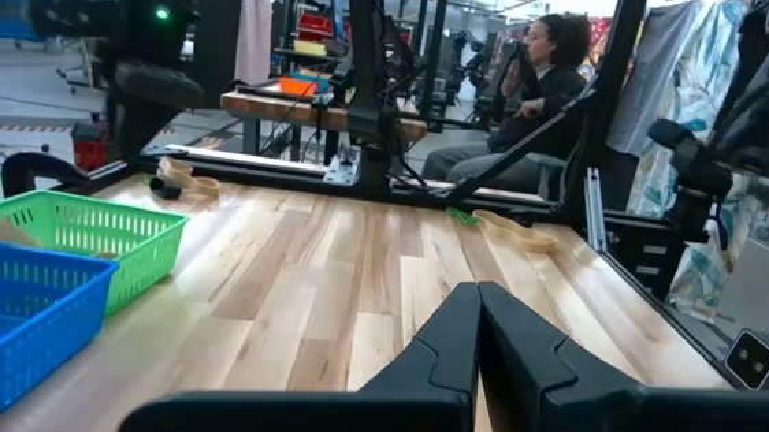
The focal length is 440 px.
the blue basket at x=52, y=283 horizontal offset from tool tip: left: 30.4 centimetres
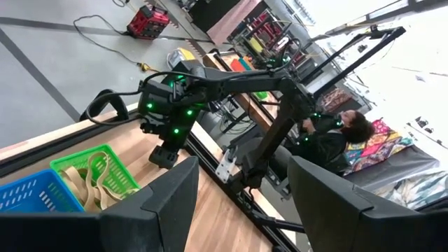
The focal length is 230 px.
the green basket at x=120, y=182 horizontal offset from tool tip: left: 21.8 centimetres
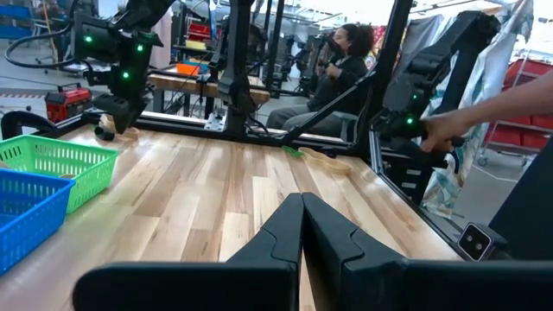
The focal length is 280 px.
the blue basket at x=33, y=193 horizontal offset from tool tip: left: 30.4 centimetres
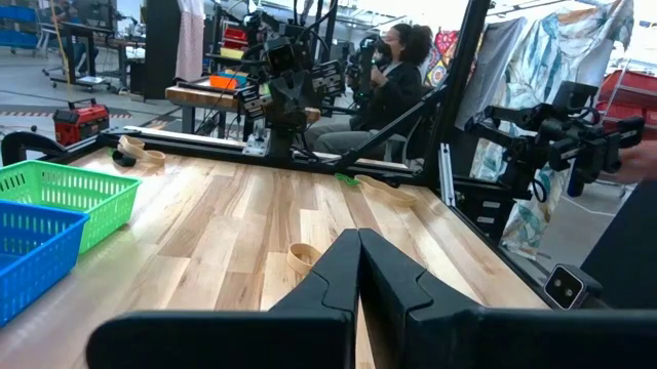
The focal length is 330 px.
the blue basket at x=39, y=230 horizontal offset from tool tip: left: 30.4 centimetres
